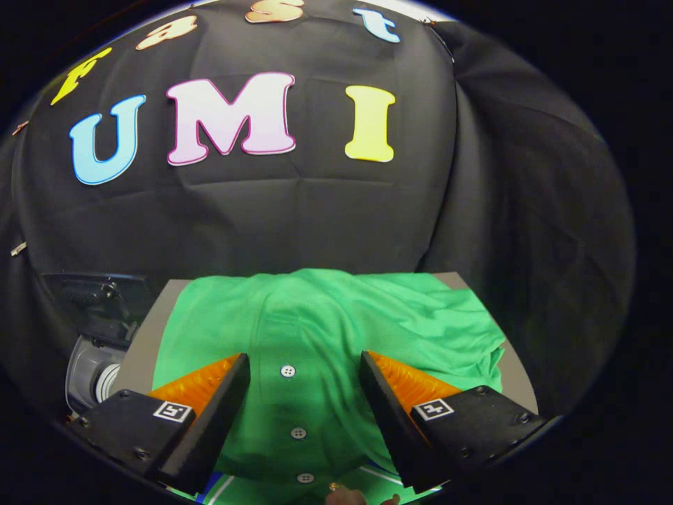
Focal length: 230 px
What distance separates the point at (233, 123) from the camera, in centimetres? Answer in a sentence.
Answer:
The camera is separated from the point at (233, 123) by 46.8 cm.
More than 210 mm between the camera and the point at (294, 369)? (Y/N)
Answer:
N
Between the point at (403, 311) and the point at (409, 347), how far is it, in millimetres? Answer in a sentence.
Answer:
The direct distance between the point at (409, 347) and the point at (403, 311) works out to 46 mm.
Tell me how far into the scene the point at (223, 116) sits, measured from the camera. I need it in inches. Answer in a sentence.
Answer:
The distance between the lens and the point at (223, 116) is 17.7 in.
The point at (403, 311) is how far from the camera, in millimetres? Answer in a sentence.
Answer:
The distance between the lens and the point at (403, 311) is 205 mm.
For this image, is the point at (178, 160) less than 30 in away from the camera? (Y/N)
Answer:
Y
